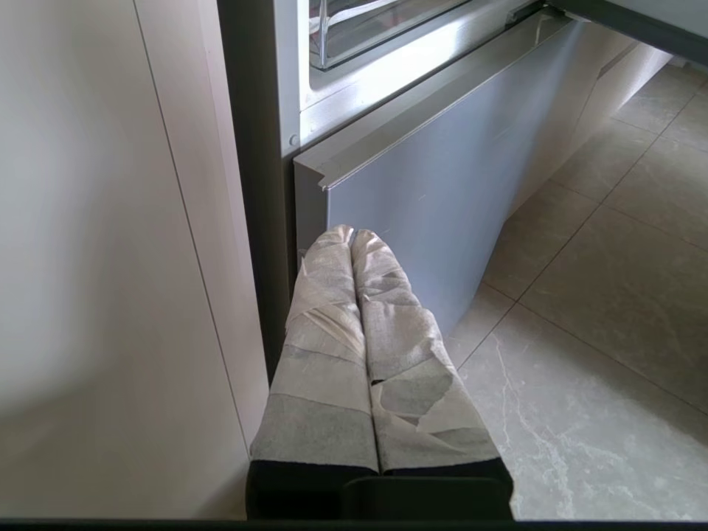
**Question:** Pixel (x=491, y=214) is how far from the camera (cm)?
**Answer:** 93.1cm or so.

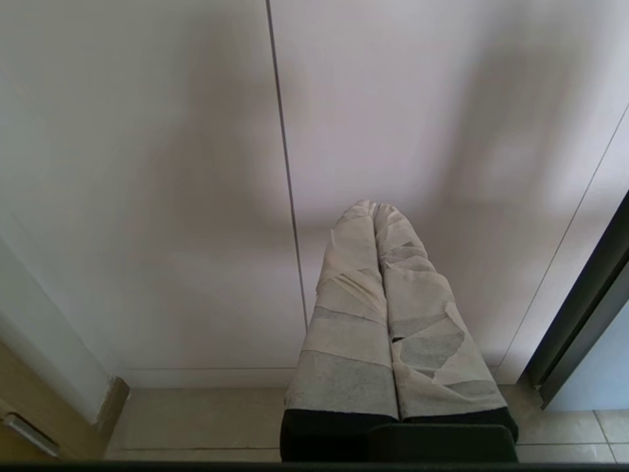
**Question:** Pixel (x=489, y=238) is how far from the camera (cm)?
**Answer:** 70.5cm or so.

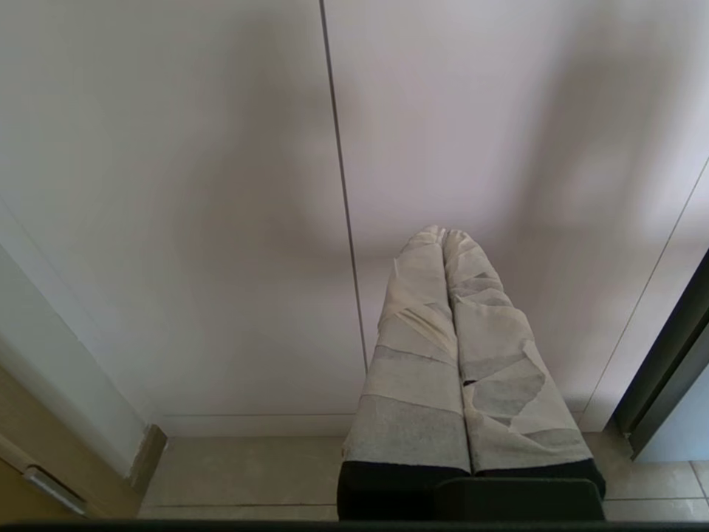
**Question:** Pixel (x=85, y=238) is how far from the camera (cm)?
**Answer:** 68.1cm or so.

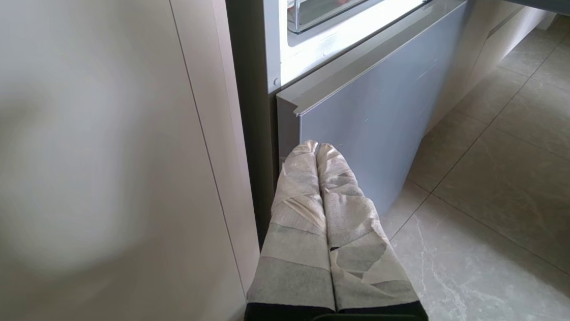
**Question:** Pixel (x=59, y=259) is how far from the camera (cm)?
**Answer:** 33.9cm or so.

